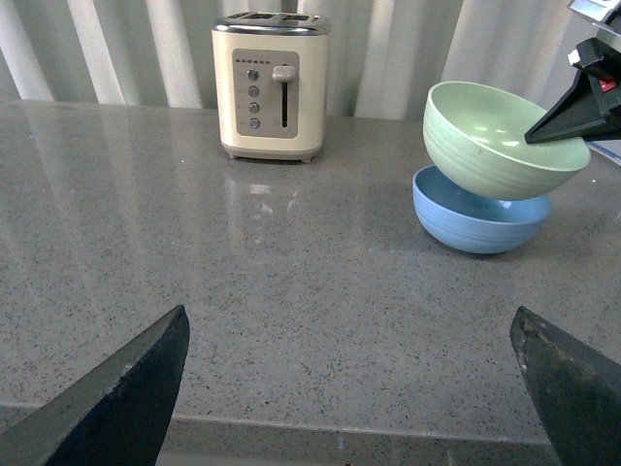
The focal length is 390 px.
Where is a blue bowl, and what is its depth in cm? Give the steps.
Pixel: (471, 222)
Edge pixels: (414, 199), (537, 231)
Apparent span = √((537 − 414)² + (231 − 199)²) = 127 px
Real span ≈ 11.3 cm
Depth = focal length × real span / apparent span = 390 × 11.3 / 127 = 34.7 cm
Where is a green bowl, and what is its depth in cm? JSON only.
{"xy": [475, 123], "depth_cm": 40.7}
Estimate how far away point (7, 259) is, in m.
0.356
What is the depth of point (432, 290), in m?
0.340
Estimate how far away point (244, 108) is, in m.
0.513
